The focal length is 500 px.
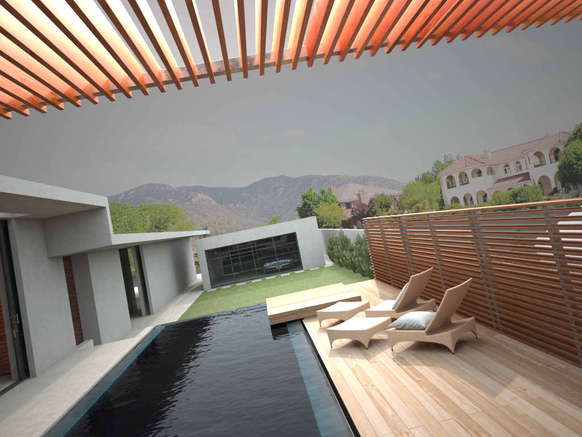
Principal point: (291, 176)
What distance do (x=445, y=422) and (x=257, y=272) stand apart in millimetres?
23579

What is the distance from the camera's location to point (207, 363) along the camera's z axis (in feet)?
28.0

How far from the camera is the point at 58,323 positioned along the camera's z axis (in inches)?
459

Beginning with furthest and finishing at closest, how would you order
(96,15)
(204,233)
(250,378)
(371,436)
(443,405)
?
(204,233) > (250,378) > (443,405) > (371,436) > (96,15)

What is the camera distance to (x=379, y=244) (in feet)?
42.3

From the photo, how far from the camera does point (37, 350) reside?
10404mm

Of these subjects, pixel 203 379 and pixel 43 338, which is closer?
pixel 203 379

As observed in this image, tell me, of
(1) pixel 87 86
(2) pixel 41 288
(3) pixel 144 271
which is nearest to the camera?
(1) pixel 87 86

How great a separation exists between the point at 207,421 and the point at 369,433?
210cm

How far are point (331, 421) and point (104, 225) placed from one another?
849 centimetres

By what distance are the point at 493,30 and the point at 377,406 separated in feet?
12.7

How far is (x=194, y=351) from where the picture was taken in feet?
31.7

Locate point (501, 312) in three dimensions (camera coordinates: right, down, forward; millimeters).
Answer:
(2880, 1868, 6887)

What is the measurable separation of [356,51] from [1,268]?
9.84 m

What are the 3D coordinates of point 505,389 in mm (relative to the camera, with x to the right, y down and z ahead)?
(2153, 2137, 5040)

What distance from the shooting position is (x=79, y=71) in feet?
8.86

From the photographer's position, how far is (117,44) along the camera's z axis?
2649mm

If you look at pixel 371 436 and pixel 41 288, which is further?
pixel 41 288

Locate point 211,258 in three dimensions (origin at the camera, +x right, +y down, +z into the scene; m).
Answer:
(-4.36, 4.49, 27.64)

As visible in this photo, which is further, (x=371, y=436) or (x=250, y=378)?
(x=250, y=378)

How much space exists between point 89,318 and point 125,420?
8758 mm

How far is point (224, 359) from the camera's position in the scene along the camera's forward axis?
8.52 metres

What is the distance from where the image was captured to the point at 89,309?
565 inches
